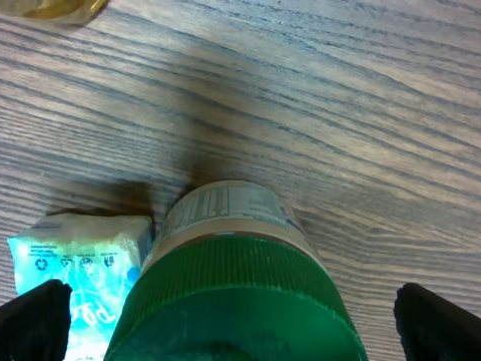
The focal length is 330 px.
the small gold bottle L/R of the jaws: Left
lateral correction for the teal packet: Left
remaining stroke from the jaw tips to the teal packet: 2.9 cm
the small gold bottle forward separation from the fingertips along the gripper's pointing direction: 6.0 cm
